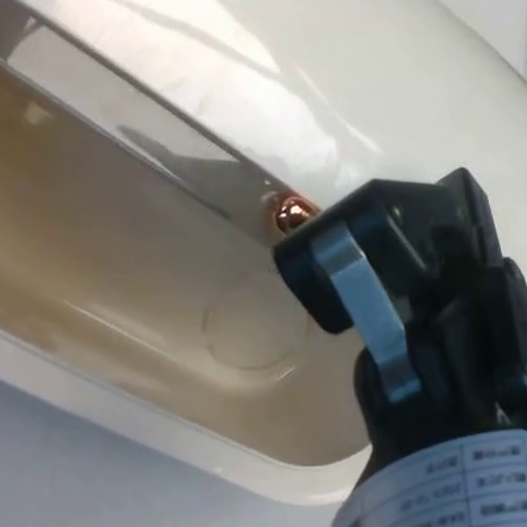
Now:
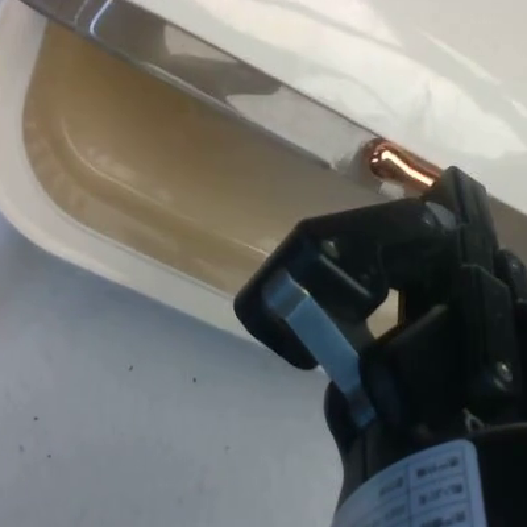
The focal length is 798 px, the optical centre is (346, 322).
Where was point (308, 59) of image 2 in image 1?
[216, 92]
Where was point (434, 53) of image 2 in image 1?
[351, 105]
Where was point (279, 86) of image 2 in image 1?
[179, 118]
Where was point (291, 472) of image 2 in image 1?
out of view
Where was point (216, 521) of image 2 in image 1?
out of view
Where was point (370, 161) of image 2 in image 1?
[278, 215]
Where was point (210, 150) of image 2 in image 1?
[36, 195]
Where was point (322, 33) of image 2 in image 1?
[233, 65]
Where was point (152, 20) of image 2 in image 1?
[27, 19]
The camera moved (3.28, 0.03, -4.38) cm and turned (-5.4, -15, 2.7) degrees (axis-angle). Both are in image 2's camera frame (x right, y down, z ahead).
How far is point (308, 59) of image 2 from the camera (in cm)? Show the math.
Same point in image 1: (216, 92)
Lens distortion: small
Without the rotation = (216, 92) rotated by (5.4, 15, -2.7) degrees = (413, 12)
Shift in x = 413 - 308 = 105 px
Pixels from centre = 413 - 346 = 67 px
Depth = (focal length · move right - pixels from centre · move ahead) / shift = (798 · 3.28 - 67 · (-4.38)) / 105 = (2617.44 - (-293.46)) / 105 = 2910.9 / 105 = 27.7 cm
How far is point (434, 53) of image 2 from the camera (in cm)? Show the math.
Same point in image 1: (351, 105)
Lens distortion: small
Without the rotation = (351, 105) rotated by (5.4, 15, -2.7) degrees = (556, 7)
Shift in x = 556 - 434 = 122 px
Pixels from centre = 556 - 346 = 210 px
Depth = (focal length · move right - pixels from centre · move ahead) / shift = (798 · 3.28 - 210 · (-4.38)) / 122 = (2617.44 - (-919.8)) / 122 = 3537.24 / 122 = 29.0 cm
